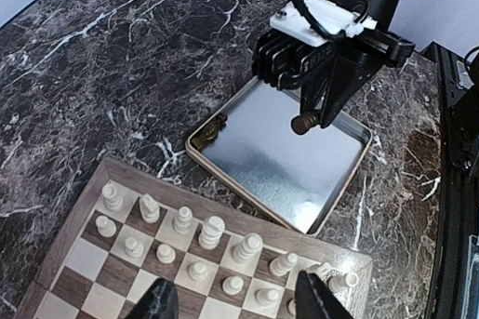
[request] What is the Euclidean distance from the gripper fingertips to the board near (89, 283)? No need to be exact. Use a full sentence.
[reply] The Euclidean distance from the gripper fingertips to the board is 8 inches.
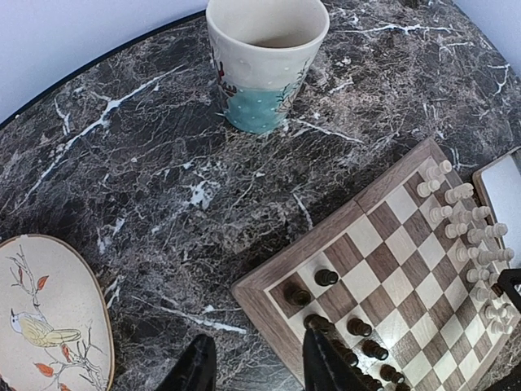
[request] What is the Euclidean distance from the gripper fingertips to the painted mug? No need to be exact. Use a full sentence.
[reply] The Euclidean distance from the gripper fingertips to the painted mug is 10 inches.
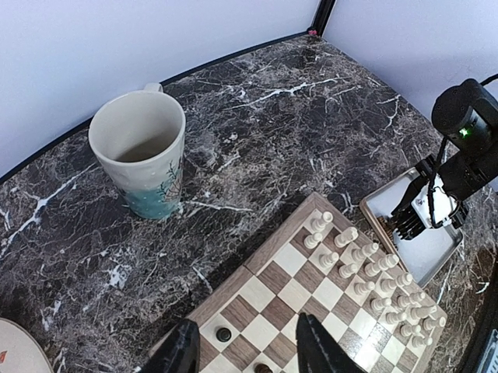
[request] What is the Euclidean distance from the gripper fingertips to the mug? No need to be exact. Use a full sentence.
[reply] The Euclidean distance from the gripper fingertips to the mug is 10 inches.
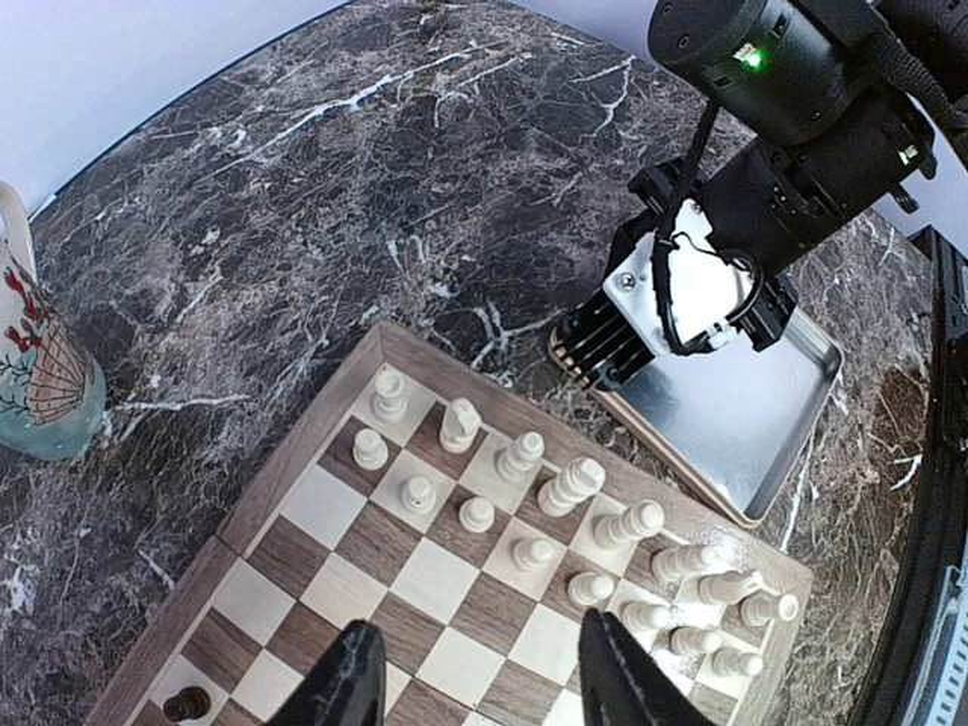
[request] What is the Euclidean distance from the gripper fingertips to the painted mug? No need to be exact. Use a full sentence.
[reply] The Euclidean distance from the gripper fingertips to the painted mug is 10 inches.
